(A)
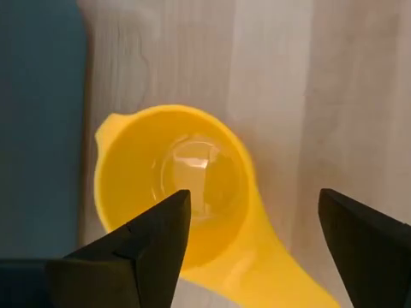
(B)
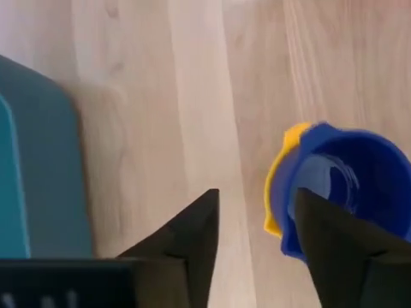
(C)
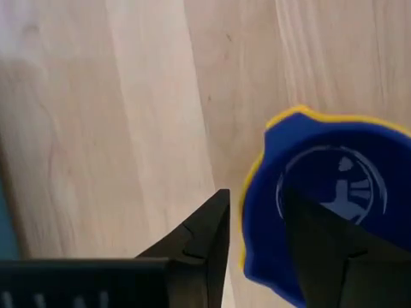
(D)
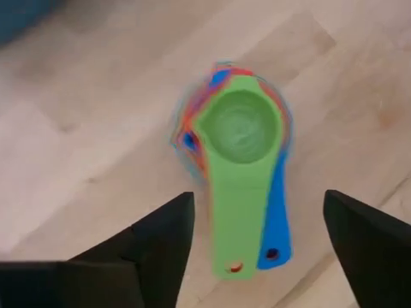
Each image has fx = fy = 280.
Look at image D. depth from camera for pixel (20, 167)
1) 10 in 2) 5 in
1) 10 in
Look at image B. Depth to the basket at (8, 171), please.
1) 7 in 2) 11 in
2) 11 in
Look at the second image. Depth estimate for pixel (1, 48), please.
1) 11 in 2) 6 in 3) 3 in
1) 11 in
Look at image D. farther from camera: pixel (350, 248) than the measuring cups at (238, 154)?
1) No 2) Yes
1) No
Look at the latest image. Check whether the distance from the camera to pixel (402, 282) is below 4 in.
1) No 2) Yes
2) Yes
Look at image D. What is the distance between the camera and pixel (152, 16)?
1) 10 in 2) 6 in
1) 10 in
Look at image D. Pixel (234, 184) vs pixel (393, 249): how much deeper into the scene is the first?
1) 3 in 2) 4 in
2) 4 in
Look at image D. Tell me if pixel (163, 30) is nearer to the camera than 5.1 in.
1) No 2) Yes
1) No
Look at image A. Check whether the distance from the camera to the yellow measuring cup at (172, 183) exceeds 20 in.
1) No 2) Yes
1) No
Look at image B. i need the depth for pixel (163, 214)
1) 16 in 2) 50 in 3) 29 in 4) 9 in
4) 9 in
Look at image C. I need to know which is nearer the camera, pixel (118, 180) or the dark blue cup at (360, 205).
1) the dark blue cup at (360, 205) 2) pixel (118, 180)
1) the dark blue cup at (360, 205)
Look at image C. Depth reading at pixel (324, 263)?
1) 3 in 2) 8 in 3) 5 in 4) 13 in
1) 3 in
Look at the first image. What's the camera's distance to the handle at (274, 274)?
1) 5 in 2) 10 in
1) 5 in
